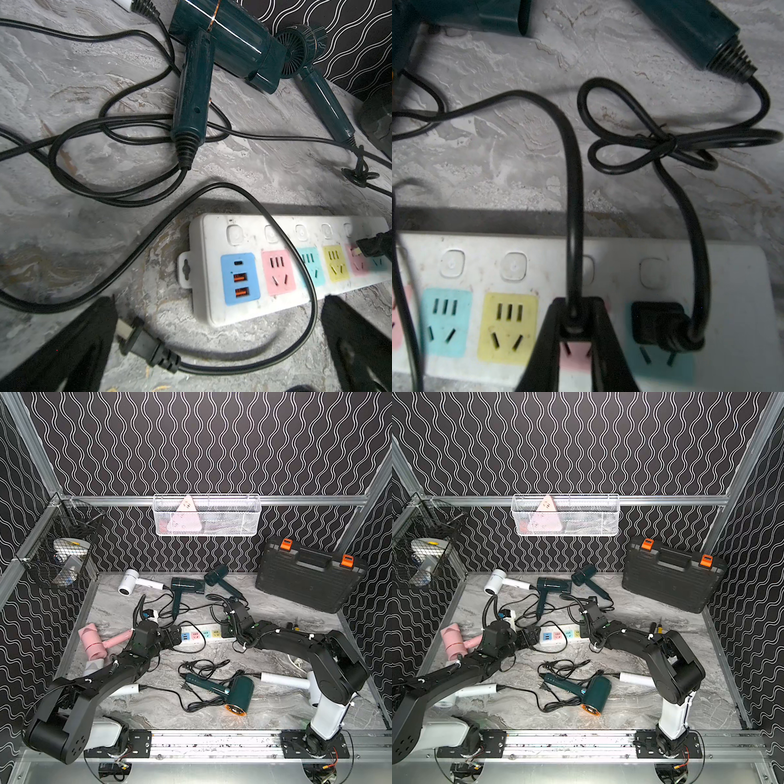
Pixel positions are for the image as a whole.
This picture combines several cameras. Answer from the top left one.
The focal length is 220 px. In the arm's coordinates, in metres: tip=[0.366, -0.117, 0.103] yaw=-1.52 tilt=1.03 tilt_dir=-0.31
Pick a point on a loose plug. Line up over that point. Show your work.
Loose plug: pixel (142, 342)
Spot straight below the gripper: (159, 307)
Error right in the image ≈ -0.016 m
Error up in the image ≈ -0.017 m
Image right, in the arm's axes = (cos(yaw), sin(yaw)) = (cos(-1.52), sin(-1.52)) = (0.051, -0.999)
Image up, in the arm's axes = (-sin(yaw), cos(yaw)) = (0.999, 0.051)
Move = error right × image right + error up × image up = -0.016 × (0.051, -0.999) + (-0.017) × (0.999, 0.051) = (-0.018, 0.015) m
Target = tip + move = (0.366, -0.117) + (-0.018, 0.015) = (0.348, -0.102) m
Length of the move = √((-0.018)² + 0.015²) = 0.023 m
Lined up to begin with (within 0.02 m)? 0.023 ≥ 0.02, so no
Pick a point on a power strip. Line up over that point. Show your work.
Power strip: pixel (209, 231)
Spot straight below the gripper: (159, 307)
Error right in the image ≈ 0.025 m
Error up in the image ≈ 0.051 m
Image right, in the arm's axes = (cos(yaw), sin(yaw)) = (cos(-1.52), sin(-1.52)) = (0.051, -0.999)
Image up, in the arm's axes = (-sin(yaw), cos(yaw)) = (0.999, 0.051)
Move = error right × image right + error up × image up = 0.025 × (0.051, -0.999) + 0.051 × (0.999, 0.051) = (0.052, -0.022) m
Target = tip + move = (0.366, -0.117) + (0.052, -0.022) = (0.418, -0.139) m
Length of the move = √(0.052² + (-0.022)²) = 0.056 m
Lined up to begin with (within 0.02 m)? 0.056 ≥ 0.02, so no
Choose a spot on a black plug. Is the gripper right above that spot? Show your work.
Black plug: pixel (366, 247)
Spot straight below the gripper: (159, 307)
Error right in the image ≈ 0.215 m
Error up in the image ≈ 0.054 m
Image right, in the arm's axes = (cos(yaw), sin(yaw)) = (cos(-1.52), sin(-1.52)) = (0.051, -0.999)
Image up, in the arm's axes = (-sin(yaw), cos(yaw)) = (0.999, 0.051)
Move = error right × image right + error up × image up = 0.215 × (0.051, -0.999) + 0.054 × (0.999, 0.051) = (0.065, -0.212) m
Target = tip + move = (0.366, -0.117) + (0.065, -0.212) = (0.431, -0.329) m
Length of the move = √(0.065² + (-0.212)²) = 0.222 m
Lined up (within 0.02 m)? 0.222 ≥ 0.02, so no
